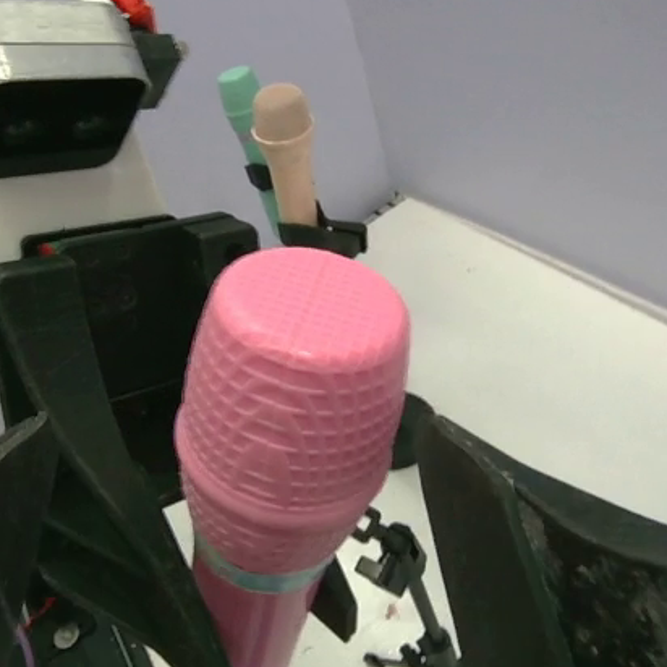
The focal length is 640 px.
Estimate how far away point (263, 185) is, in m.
0.690
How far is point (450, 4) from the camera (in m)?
0.771
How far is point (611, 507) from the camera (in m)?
0.089
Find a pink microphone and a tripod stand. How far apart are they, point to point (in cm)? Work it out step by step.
Pink microphone: at (297, 369), depth ≈ 10.3 cm
Tripod stand: at (397, 572), depth ≈ 34.7 cm
Offset in the image plane ≈ 13.9 cm
Depth offset = 34.7 - 10.3 = 24.4 cm
Straight-line distance = √(offset in the image plane² + depth offset²) = √(13.9² + 24.4²) = 28.1 cm
